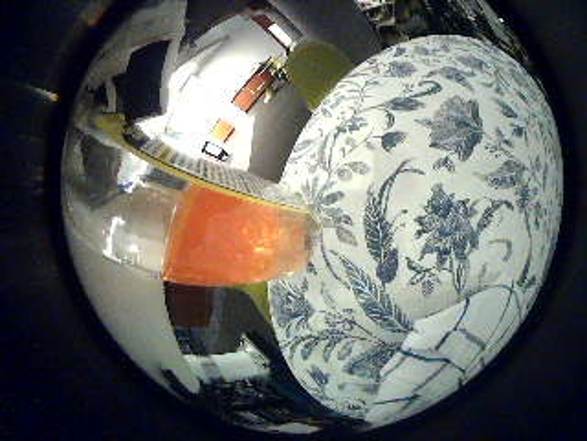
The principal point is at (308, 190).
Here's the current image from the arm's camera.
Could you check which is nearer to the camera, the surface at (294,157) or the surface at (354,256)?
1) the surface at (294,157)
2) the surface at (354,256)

2) the surface at (354,256)

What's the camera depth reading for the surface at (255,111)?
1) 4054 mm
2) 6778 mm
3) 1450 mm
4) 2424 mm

1) 4054 mm

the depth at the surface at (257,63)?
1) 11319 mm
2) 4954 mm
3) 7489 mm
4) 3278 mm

4) 3278 mm

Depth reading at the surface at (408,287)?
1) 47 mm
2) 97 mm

2) 97 mm

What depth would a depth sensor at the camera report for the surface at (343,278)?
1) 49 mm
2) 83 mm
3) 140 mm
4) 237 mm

3) 140 mm

